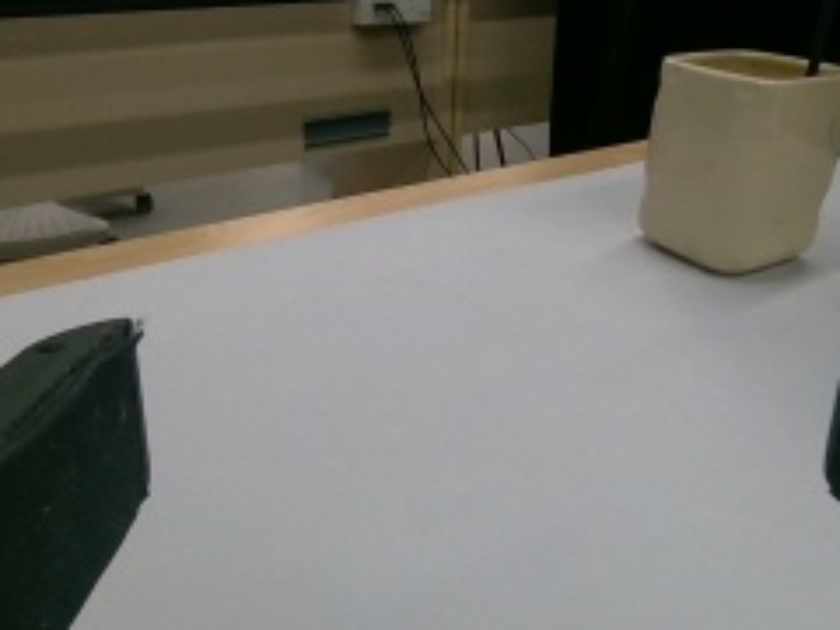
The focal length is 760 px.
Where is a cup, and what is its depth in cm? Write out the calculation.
Position in the image: (750, 120)
Edges: (648, 145), (831, 178)
Apparent size = √((831 - 648)² + (178 - 145)²) = 186 px
Real size ≈ 9.7 cm
Distance from the camera = focal length · real size / apparent size = 760 · 9.7 / 186 = 39.6 cm
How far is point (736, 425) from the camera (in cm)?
29.8
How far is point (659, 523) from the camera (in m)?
0.25
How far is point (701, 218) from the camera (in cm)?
41.3
